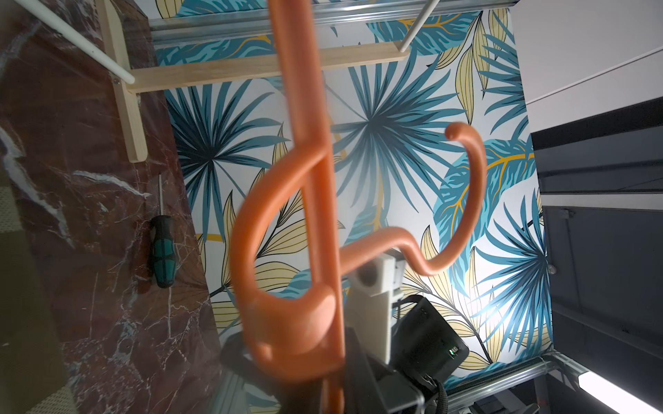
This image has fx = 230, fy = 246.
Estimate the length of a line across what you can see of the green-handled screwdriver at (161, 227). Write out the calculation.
Actual size ≈ 17.1 cm
Edges: (158, 181), (165, 287)
Size in pixels = √((165 - 158)² + (287 - 181)²) = 106 px
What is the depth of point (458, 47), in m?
0.653
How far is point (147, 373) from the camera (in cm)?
29.1
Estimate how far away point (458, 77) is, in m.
0.652
